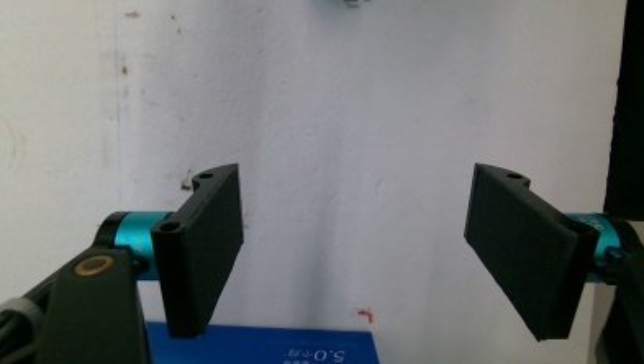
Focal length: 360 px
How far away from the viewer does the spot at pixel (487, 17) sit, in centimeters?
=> 20.7 cm
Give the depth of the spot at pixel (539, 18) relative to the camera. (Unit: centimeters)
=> 20.7 cm
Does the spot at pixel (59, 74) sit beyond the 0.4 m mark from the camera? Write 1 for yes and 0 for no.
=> 0
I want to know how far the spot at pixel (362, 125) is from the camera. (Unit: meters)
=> 0.212 m
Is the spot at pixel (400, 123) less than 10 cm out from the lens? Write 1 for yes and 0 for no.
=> 0
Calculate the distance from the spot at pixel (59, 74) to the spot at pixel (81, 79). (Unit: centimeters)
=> 1.3 cm
